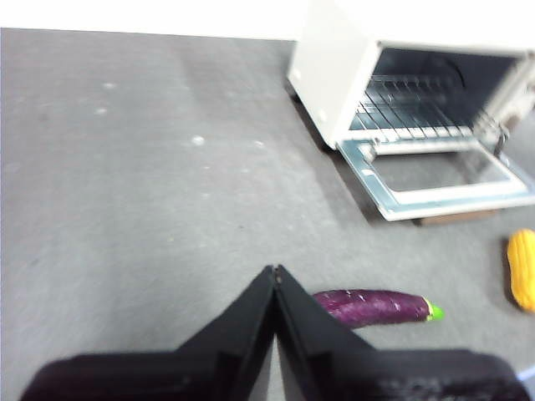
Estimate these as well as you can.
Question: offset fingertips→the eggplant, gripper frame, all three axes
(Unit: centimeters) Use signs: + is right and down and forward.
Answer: 8, 16, 21

